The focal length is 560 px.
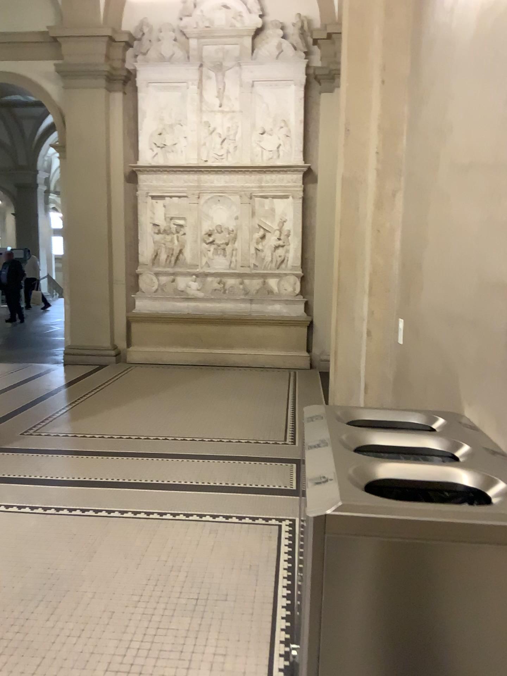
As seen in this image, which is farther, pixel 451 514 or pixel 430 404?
pixel 430 404

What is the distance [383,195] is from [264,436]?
231cm

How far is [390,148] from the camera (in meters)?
3.32

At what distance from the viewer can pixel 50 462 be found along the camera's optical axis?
4.23 metres

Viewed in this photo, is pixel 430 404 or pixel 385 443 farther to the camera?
pixel 430 404

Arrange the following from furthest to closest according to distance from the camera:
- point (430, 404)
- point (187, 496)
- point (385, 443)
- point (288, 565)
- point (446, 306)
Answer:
point (187, 496) → point (288, 565) → point (430, 404) → point (446, 306) → point (385, 443)

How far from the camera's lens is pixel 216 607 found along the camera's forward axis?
99.0 inches

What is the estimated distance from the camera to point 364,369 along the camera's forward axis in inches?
142

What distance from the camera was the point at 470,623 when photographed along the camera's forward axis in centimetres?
119

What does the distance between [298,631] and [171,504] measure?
155cm

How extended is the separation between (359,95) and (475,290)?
6.65 ft

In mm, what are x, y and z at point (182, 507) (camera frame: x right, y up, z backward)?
(-452, -1069, -3518)

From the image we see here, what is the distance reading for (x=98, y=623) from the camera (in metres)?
2.39

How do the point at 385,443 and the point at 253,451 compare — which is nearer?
the point at 385,443

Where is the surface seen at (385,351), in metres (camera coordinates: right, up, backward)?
(0.81, -0.09, -3.47)

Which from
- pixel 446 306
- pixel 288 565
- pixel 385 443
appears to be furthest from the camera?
pixel 288 565

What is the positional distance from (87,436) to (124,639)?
263cm

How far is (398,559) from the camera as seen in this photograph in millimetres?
1189

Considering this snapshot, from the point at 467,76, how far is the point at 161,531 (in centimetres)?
272

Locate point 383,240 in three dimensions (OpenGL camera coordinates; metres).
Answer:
(0.78, 0.58, -3.42)

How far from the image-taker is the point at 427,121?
2.65m

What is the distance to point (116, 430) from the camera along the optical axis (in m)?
4.86

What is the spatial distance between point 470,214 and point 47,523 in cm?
284
